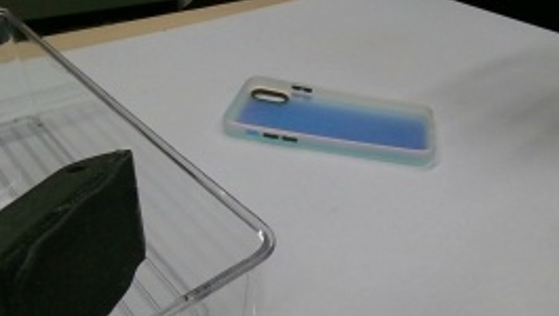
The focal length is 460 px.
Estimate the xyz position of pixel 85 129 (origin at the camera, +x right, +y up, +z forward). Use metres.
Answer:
(-0.122, 0.018, 0.309)

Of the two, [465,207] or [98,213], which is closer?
[98,213]

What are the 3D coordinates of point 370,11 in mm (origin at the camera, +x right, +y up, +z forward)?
(114, 183, 566)

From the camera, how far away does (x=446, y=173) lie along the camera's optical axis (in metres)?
0.292

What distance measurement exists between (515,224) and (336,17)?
14.07 inches

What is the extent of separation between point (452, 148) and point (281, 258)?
6.38 inches

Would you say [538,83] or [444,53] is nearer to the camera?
[538,83]

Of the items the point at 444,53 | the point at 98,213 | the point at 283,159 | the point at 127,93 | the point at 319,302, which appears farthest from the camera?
the point at 444,53

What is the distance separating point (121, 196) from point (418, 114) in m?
0.306

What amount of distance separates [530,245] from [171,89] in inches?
11.01

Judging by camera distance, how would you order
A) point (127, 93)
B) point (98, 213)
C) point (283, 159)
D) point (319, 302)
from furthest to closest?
point (127, 93) → point (283, 159) → point (319, 302) → point (98, 213)

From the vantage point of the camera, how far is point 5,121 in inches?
12.65

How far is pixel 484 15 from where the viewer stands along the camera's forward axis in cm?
58.6

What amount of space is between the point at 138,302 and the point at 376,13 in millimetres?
468

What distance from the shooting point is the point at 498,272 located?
0.222m

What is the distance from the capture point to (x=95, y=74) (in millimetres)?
389

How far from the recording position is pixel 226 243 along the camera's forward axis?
16.9 cm

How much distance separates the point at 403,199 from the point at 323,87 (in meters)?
0.151

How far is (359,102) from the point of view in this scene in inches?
14.47

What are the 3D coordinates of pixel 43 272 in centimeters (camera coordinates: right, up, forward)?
(-3.1, -1.5, 6.5)

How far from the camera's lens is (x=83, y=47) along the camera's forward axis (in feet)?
1.425

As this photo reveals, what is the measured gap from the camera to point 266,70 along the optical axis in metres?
0.409

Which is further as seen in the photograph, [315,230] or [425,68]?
[425,68]
